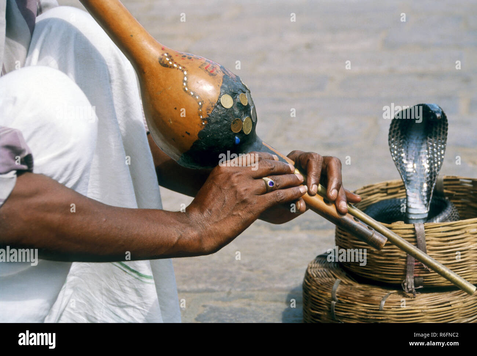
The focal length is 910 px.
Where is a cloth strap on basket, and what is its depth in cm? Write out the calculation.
Location: (411, 262)
Opposite edges: (410, 292), (422, 223)
Apparent size = sqrt((422 - 410)^2 + (292 - 223)^2) = 70 px
Actual size ≈ 10.0 cm
Distance from the camera = focal length * actual size / apparent size = 910 * 10.0 / 70 = 130.0 cm
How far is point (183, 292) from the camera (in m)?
1.624
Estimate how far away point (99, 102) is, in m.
1.206
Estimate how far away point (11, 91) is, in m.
1.054
